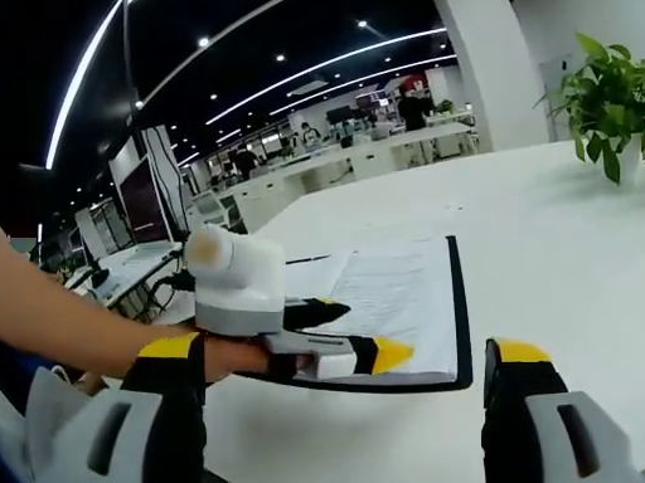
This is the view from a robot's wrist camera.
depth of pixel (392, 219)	641 millimeters.
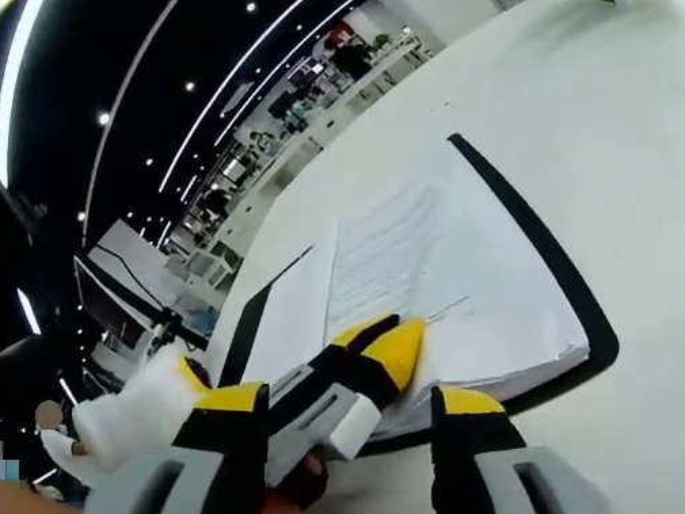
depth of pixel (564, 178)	157 millimeters.
